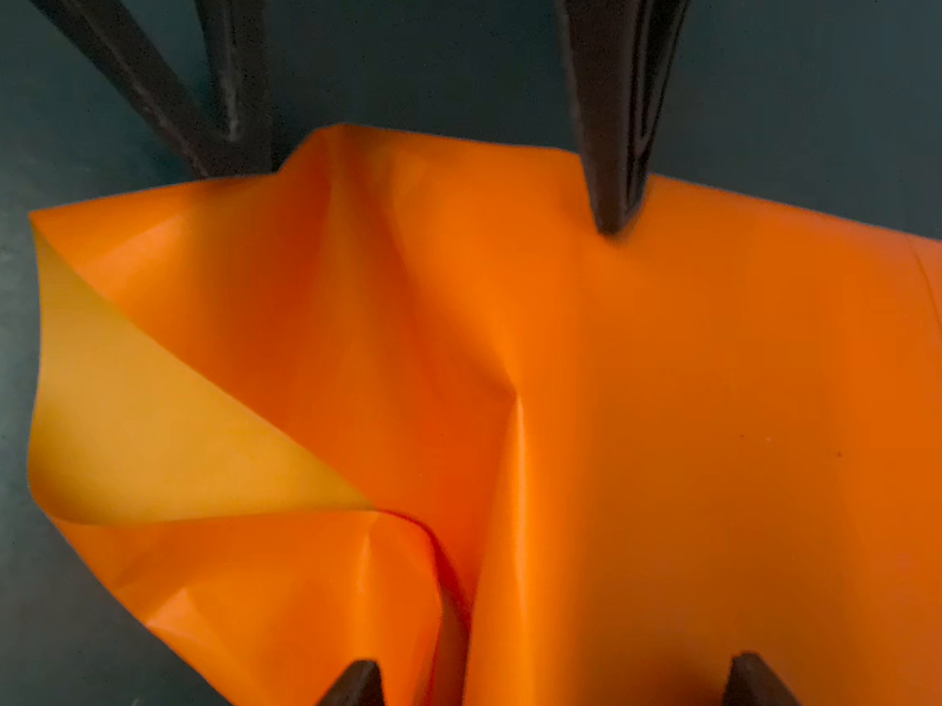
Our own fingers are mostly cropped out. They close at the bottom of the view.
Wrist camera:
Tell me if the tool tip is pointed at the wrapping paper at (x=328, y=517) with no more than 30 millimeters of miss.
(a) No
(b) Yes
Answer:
a
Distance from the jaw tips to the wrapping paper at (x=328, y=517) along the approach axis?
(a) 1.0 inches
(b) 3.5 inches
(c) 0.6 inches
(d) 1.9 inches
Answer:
d
